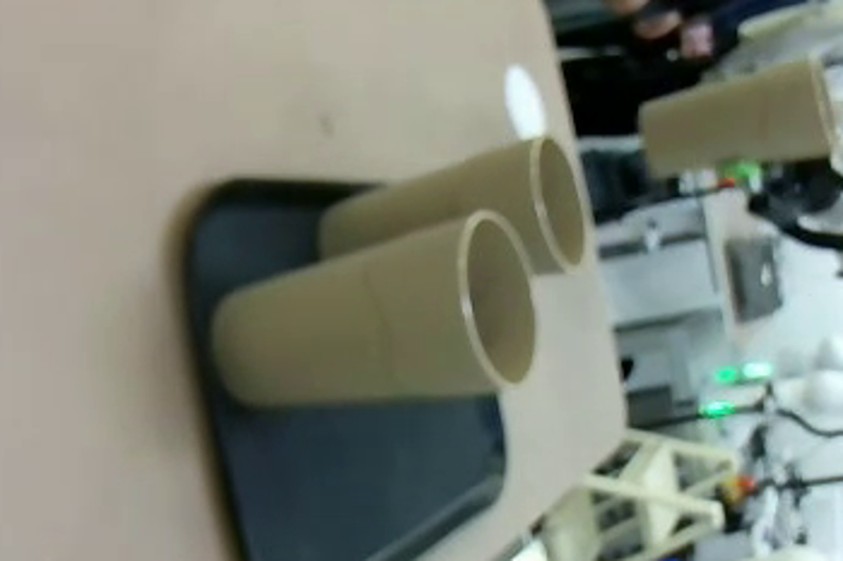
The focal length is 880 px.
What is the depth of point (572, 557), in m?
2.344
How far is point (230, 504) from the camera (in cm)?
45.2
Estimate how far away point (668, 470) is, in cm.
217.2
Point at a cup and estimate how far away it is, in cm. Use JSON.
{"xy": [425, 316], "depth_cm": 38.9}
